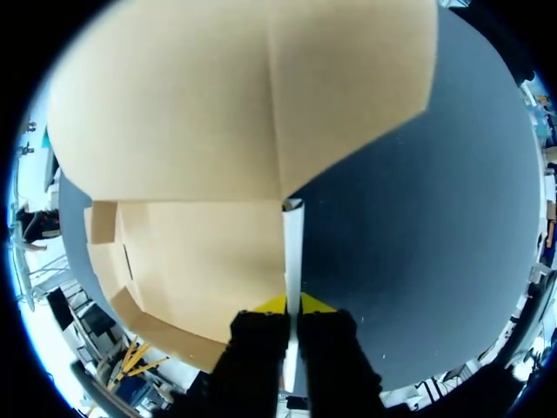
- In three-dimensional space, how far apart are the spot at pixel [332, 216] and the spot at pixel [156, 152]?
- Around 147 mm, point to point.
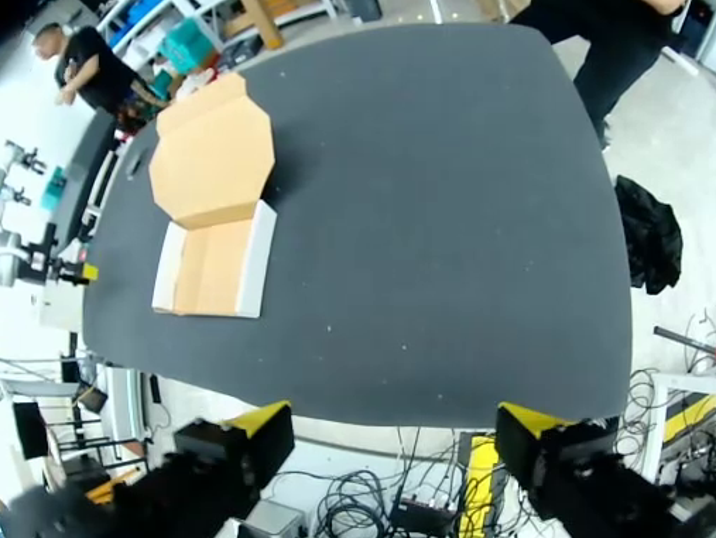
- In three-dimensional space, how far apart are the spot at pixel [424, 117] and the spot at pixel [348, 391]?
- Around 361 mm, point to point.
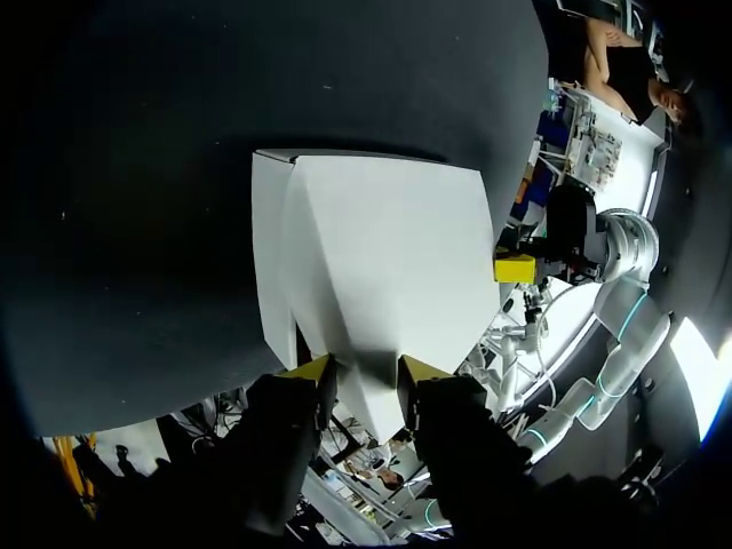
- In three-dimensional space, how far apart are the spot at pixel [264, 283] and the spot at pixel [370, 268]?
- Around 72 mm, point to point.
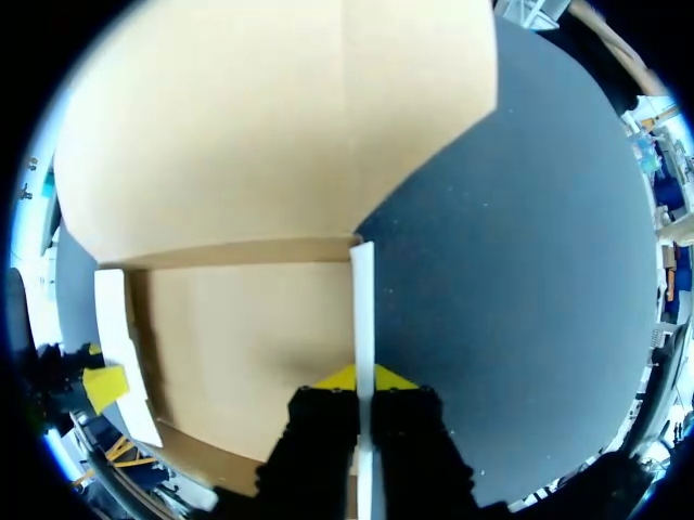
- In three-dimensional space, how far apart are the spot at pixel [196, 362] and the spot at pixel [550, 228]?
- Around 247 mm, point to point.
